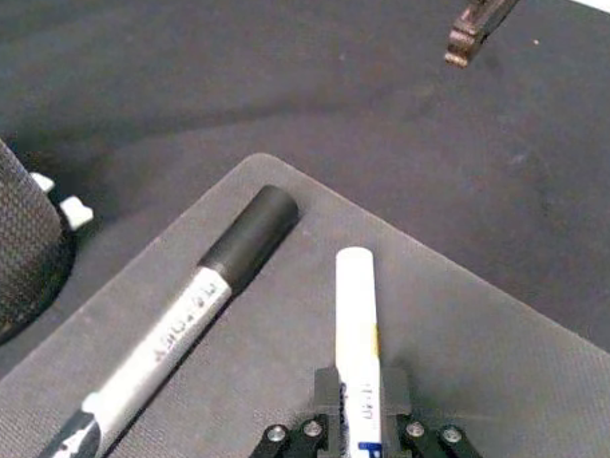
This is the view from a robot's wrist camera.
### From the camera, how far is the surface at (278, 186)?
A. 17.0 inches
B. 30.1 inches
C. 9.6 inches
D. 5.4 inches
C

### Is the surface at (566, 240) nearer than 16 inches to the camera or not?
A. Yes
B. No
A

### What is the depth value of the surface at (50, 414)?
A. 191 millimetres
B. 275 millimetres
A

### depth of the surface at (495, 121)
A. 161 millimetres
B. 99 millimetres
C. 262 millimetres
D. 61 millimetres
C

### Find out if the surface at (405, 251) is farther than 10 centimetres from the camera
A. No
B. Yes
B

